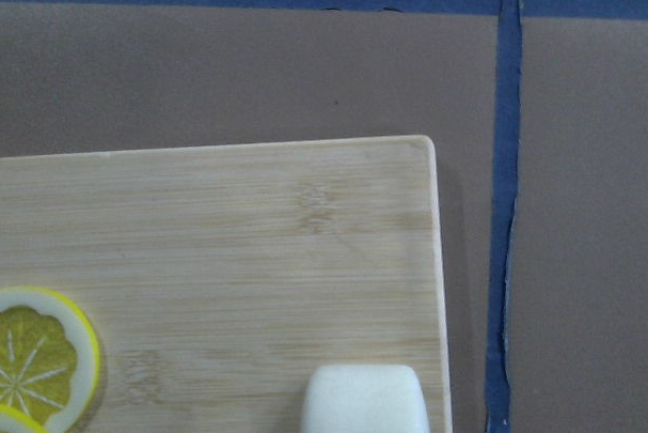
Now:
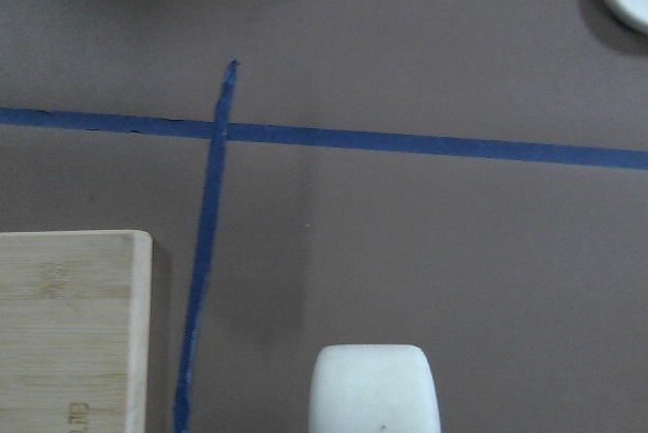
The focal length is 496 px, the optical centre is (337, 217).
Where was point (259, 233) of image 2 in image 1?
[583, 140]
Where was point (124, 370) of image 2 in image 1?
[431, 333]
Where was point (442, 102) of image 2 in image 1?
out of view
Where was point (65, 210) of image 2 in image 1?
[305, 118]
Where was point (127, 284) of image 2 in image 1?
[426, 211]
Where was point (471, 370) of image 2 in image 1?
out of view
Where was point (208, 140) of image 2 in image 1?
[494, 17]
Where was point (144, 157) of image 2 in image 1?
[409, 44]
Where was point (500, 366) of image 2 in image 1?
out of view
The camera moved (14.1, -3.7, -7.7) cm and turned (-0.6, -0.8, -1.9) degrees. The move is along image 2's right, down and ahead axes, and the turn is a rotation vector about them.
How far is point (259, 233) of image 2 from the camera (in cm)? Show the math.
In image 1: (583, 140)
Lens distortion: small
Without the rotation = (583, 140) rotated by (0.6, 0.8, 1.9) degrees = (595, 142)
Parallax in x = 595 − 259 = 336 px
Pixels from centre = 595 − 337 = 258 px
Depth = (focal length × move right − pixels from centre × move ahead) / parallax = (496 × 14.1 − 258 × (-7.7)) / 336 = (6993.6 − (-1986.6)) / 336 = 8980.2 / 336 = 26.7 cm
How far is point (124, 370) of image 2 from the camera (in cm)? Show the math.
In image 1: (431, 333)
Lens distortion: small
Without the rotation = (431, 333) rotated by (0.6, 0.8, 1.9) degrees = (434, 331)
Parallax in x = 434 − 124 = 310 px
Pixels from centre = 434 − 337 = 97 px
Depth = (focal length × move right − pixels from centre × move ahead) / parallax = (496 × 14.1 − 97 × (-7.7)) / 310 = (6993.6 − (-746.9)) / 310 = 7740.5 / 310 = 25.0 cm
